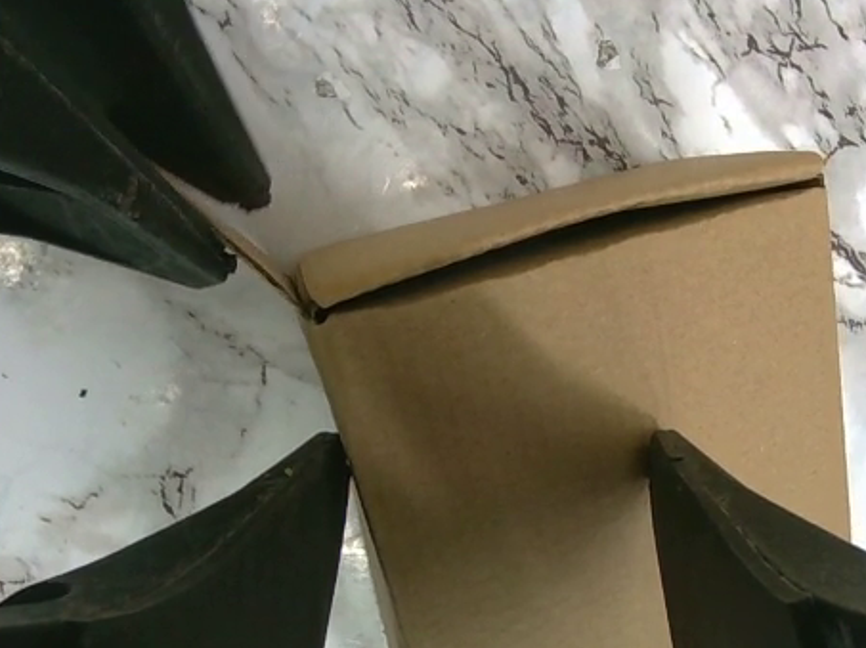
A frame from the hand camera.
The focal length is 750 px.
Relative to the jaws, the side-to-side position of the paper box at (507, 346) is 0.1 in right.
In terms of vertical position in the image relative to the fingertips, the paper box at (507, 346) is further up.
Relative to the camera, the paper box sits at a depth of 5.1 in.
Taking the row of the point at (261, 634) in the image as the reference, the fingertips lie above it.
